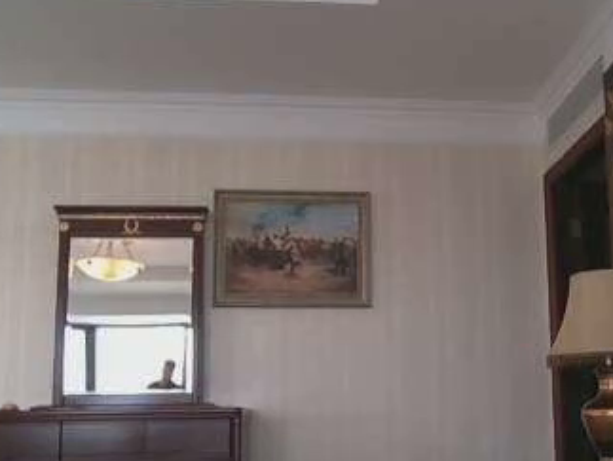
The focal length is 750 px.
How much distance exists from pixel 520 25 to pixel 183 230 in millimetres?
1875

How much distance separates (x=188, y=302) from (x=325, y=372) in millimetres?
761

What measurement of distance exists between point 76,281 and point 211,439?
113.0 cm

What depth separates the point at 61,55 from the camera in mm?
3636

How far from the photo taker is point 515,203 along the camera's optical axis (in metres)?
3.928

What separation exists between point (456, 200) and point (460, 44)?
84.0cm

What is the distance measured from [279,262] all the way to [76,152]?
1.168 m

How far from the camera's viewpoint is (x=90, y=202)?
153.89 inches

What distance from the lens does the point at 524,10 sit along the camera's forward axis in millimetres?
3160

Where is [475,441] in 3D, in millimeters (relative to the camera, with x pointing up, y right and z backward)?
(-1065, 855, -3612)

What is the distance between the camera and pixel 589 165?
344.9cm

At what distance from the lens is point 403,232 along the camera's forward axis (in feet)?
12.744

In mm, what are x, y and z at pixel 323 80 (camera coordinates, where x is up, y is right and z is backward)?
(737, 97, -3821)

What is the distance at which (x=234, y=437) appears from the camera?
3.171m

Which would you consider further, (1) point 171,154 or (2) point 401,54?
(1) point 171,154

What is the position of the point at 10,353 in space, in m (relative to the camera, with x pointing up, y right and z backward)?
(-0.606, -1.424, -3.718)

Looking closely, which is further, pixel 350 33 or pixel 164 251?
pixel 164 251

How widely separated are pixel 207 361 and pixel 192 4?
5.392ft

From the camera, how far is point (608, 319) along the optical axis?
7.775 feet

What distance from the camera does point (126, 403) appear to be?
11.828 ft

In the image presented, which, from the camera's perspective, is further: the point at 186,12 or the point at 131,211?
the point at 131,211
